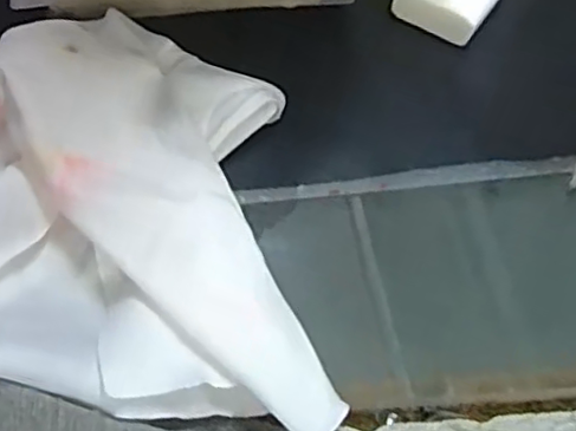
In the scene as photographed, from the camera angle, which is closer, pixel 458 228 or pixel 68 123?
pixel 68 123

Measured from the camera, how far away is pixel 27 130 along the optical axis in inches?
6.39

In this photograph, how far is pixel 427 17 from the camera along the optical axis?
234 mm

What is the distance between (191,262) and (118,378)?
0.104 ft

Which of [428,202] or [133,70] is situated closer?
[133,70]

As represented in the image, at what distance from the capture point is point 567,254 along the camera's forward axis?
0.208 m

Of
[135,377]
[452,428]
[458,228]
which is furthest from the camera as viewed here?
[458,228]

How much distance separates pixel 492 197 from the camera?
21.0cm

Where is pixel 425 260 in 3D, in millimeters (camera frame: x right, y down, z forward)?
(33, 12, 198)

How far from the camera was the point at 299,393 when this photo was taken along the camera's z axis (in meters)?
0.156

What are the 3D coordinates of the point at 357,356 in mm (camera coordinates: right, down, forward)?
(16, 35, 181)

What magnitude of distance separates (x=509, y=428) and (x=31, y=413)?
110mm

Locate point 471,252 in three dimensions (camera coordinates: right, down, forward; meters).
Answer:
(0.045, 0.010, 0.202)

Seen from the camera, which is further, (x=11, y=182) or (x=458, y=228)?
(x=458, y=228)

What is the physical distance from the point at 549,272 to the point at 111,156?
0.117m

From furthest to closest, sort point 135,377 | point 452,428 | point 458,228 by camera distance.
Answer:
1. point 458,228
2. point 452,428
3. point 135,377

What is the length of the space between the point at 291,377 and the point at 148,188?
0.181 ft

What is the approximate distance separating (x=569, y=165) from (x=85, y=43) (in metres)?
0.135

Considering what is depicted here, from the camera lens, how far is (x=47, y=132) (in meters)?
0.164

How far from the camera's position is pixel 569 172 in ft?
0.708

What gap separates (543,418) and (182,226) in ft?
0.310

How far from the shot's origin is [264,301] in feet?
0.537

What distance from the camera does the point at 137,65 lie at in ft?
0.604
